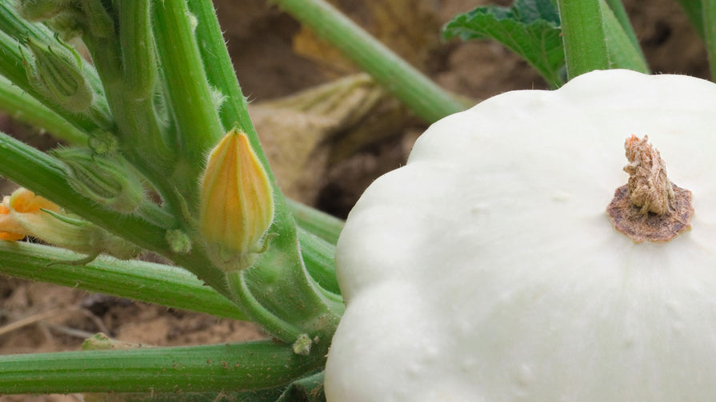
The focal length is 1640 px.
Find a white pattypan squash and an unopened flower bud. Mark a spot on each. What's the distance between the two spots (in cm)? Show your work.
White pattypan squash: pixel (643, 329), depth ≈ 43.4 cm
Unopened flower bud: pixel (234, 202), depth ≈ 43.1 cm
Gap across the image ≈ 11.3 cm
Depth gap = 43.4 - 43.1 = 0.3 cm
Total distance = sqrt(gap across the image^2 + depth gap^2) = sqrt(11.3^2 + 0.3^2) = 11.3 cm
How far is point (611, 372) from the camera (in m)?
0.433
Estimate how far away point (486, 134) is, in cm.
49.2
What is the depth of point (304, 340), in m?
0.494
